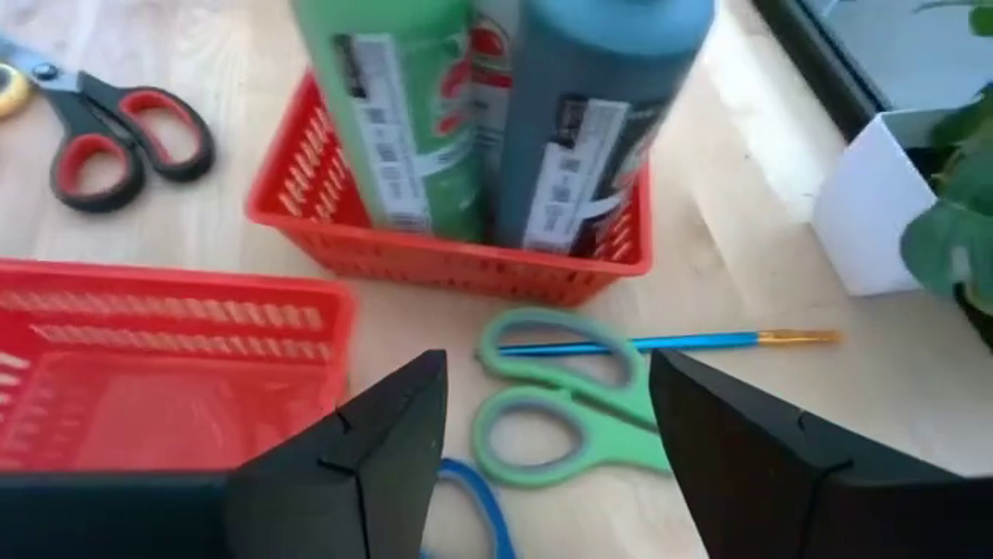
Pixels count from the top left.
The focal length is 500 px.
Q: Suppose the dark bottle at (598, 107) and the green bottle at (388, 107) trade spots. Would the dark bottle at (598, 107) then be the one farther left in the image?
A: yes
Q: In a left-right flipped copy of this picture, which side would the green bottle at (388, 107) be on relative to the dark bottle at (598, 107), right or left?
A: right
